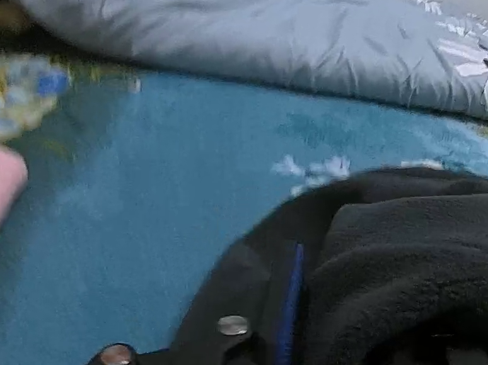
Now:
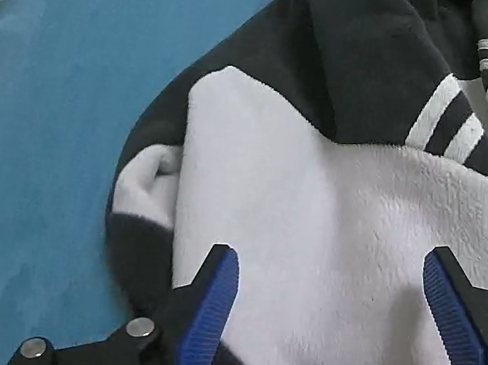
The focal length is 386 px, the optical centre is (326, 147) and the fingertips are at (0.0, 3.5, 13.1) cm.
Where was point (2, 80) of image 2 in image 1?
[72, 269]
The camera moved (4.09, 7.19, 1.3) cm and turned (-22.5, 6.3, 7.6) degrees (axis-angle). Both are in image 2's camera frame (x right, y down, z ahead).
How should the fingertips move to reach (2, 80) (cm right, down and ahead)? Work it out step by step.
In image 1: (72, 269)
Lens distortion: too large to triangulate
Estimated depth: about 19.9 cm
Right of the camera: about -23.1 cm
Down from the camera: about -4.7 cm
Offset = (right, down, depth) - fingertips = (-23.1, -4.7, 19.9) - (0.0, 3.5, 13.1) = (-23.1, -8.2, 6.8) cm
Between the fingers? no
